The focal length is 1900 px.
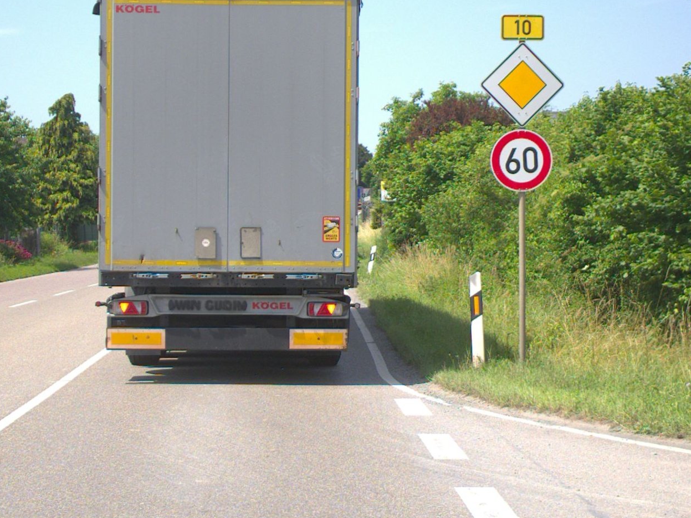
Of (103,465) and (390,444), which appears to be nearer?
(103,465)

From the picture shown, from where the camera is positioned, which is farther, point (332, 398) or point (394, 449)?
point (332, 398)

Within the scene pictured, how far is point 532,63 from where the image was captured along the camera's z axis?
60.1 feet

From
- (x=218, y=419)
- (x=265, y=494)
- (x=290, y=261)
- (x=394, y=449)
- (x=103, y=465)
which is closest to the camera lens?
(x=265, y=494)

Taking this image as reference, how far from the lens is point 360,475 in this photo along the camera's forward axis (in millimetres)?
11940

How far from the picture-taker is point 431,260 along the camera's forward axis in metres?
52.7

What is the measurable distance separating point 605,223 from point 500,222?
65.3 feet

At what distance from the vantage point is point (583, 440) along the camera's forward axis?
14.0 meters

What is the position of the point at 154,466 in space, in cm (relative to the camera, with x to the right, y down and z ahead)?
(-124, 135, 1235)

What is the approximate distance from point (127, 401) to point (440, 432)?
3.55 meters

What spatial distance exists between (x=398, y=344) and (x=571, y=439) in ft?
35.0

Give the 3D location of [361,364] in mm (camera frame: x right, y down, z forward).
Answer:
(184, 1183, 21539)

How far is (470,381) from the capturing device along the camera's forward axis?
702 inches

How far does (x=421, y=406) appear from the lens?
16.6 metres

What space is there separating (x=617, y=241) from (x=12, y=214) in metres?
43.7

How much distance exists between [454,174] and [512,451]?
4278 cm

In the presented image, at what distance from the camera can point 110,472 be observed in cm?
1204

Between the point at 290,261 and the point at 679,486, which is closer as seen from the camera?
the point at 679,486

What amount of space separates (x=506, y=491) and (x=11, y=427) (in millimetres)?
4821

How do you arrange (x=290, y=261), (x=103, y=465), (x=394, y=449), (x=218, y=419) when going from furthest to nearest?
(x=290, y=261) > (x=218, y=419) > (x=394, y=449) > (x=103, y=465)

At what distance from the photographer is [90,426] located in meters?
14.7

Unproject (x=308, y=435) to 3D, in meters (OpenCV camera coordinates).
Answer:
(-0.27, 1.32, 14.25)

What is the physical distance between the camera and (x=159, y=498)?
10.9 meters
